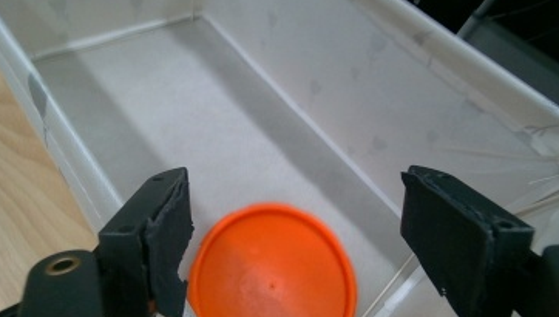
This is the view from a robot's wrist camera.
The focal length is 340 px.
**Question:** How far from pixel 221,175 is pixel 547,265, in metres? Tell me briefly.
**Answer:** In the real scene, pixel 547,265 and pixel 221,175 are separated by 0.319 m, point to point.

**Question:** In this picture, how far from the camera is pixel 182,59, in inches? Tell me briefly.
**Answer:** Looking through the camera, pixel 182,59 is about 17.5 in away.

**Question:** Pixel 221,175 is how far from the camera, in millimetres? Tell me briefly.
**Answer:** In this image, the depth of pixel 221,175 is roughly 361 mm.

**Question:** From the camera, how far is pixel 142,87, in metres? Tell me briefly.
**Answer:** The distance from the camera to pixel 142,87 is 0.403 m.

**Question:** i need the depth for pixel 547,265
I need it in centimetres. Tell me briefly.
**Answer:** Pixel 547,265 has a depth from the camera of 6.2 cm.

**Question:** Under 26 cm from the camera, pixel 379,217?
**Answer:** No.

